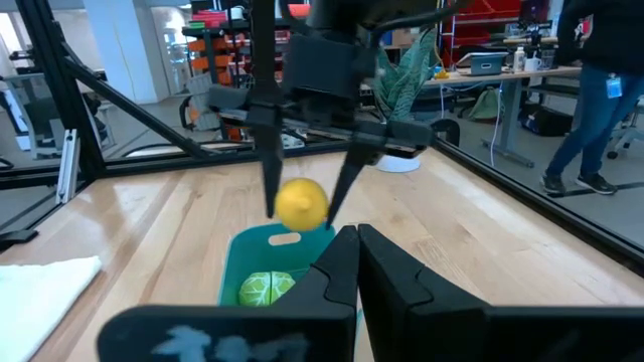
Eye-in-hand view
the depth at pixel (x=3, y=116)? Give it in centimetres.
It's 315.9 centimetres away.
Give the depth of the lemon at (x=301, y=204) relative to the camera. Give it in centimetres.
24.7 centimetres or so.
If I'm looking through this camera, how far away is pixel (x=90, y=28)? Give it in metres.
Close to 3.632 metres.
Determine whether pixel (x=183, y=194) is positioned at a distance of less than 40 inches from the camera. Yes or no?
yes
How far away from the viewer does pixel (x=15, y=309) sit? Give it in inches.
About 11.8 inches from the camera.
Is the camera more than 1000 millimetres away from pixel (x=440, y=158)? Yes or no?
no
